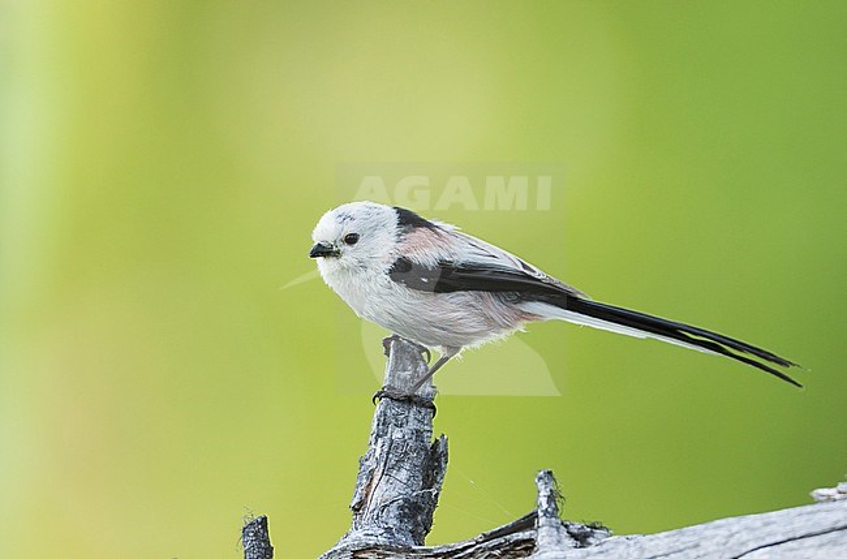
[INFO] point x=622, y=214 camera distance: 42.1 centimetres.
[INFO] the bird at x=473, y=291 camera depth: 38.9 centimetres.
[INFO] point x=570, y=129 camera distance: 42.2 centimetres.
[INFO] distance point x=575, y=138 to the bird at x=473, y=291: 6.4 centimetres.
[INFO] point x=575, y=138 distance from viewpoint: 42.1 centimetres.
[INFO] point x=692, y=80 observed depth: 42.2 centimetres.
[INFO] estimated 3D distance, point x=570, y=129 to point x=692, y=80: 4.0 centimetres.
